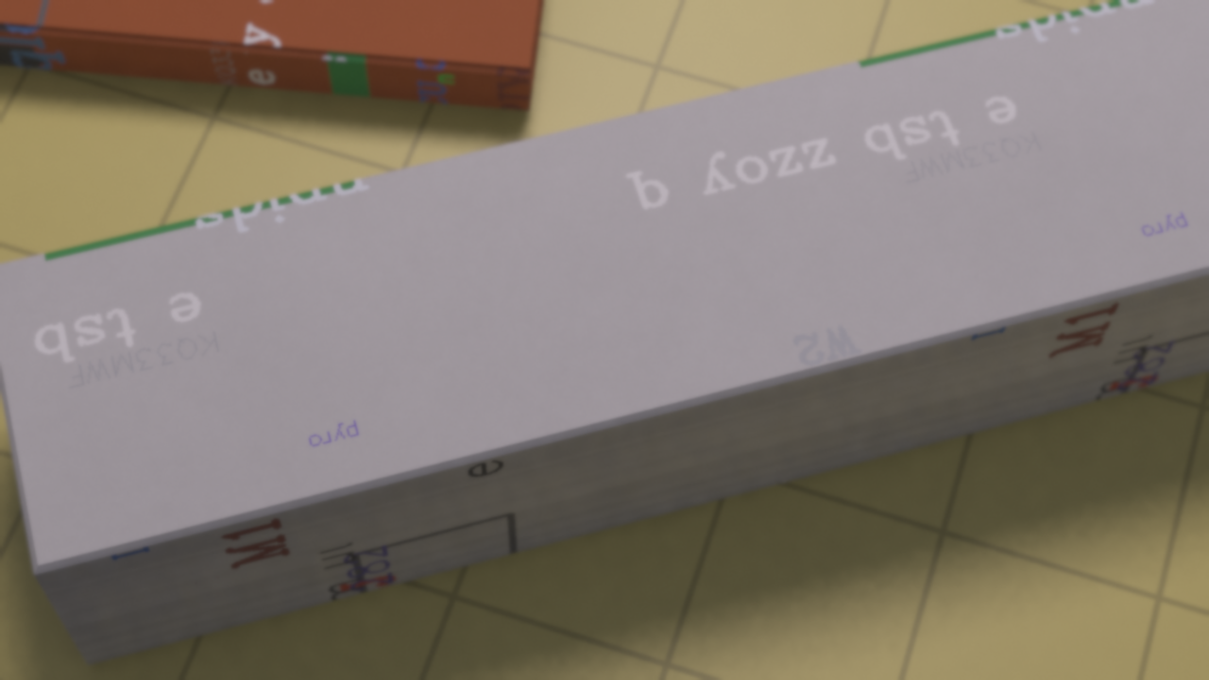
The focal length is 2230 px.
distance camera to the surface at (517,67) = 35 centimeters
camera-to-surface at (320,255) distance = 31 centimeters
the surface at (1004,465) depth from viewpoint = 33 centimeters
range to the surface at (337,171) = 36 centimeters
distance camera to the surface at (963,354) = 31 centimeters
